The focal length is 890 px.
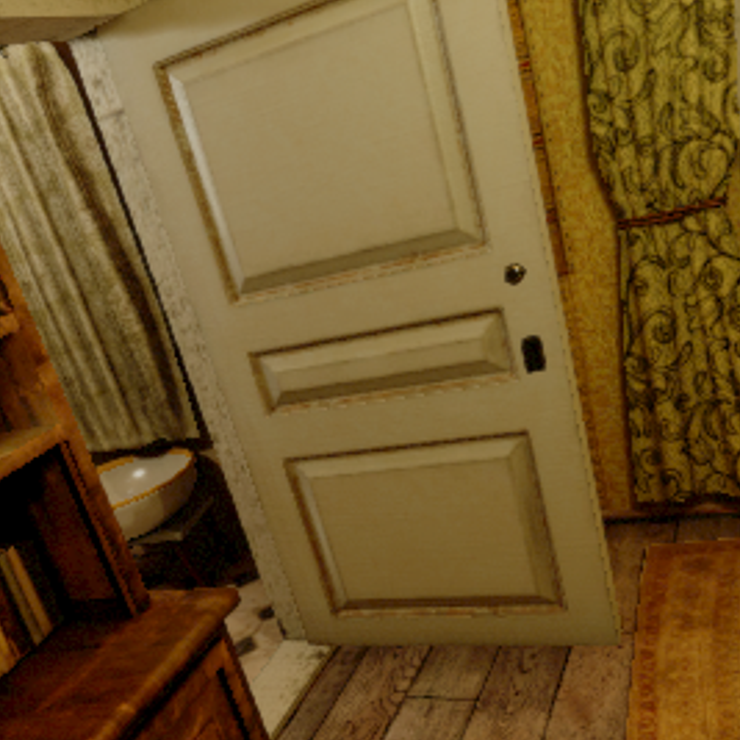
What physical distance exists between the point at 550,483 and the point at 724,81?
1.29 meters

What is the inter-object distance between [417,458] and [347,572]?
525 millimetres

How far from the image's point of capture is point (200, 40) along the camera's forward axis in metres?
2.54

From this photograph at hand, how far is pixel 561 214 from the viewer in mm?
3202

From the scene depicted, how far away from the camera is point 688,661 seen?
2531 millimetres

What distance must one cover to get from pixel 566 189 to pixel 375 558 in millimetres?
1409

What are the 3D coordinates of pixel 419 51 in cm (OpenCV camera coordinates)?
(12, -76, 235)

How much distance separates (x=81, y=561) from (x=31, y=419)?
0.96ft

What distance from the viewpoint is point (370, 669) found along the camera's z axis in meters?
2.94

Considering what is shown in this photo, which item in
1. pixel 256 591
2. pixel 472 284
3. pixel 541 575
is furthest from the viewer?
pixel 256 591

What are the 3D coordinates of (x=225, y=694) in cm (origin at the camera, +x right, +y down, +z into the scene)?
(-28, 62, 160)

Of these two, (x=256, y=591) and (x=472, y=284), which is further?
(x=256, y=591)

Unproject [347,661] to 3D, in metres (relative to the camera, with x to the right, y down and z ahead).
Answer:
(-0.08, 1.05, 3.02)

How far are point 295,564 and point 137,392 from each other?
1.41 m

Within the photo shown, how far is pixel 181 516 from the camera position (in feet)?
12.7

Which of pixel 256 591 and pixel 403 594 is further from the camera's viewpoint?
pixel 256 591

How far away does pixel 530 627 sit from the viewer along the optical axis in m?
2.77

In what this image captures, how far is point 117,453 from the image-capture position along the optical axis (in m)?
4.33

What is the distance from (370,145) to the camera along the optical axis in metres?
2.46

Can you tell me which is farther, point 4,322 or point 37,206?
point 37,206

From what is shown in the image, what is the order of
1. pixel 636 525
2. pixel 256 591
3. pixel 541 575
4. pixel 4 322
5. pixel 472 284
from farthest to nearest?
pixel 256 591
pixel 636 525
pixel 541 575
pixel 472 284
pixel 4 322

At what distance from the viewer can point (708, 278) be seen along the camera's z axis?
296cm

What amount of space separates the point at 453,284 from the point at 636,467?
124cm
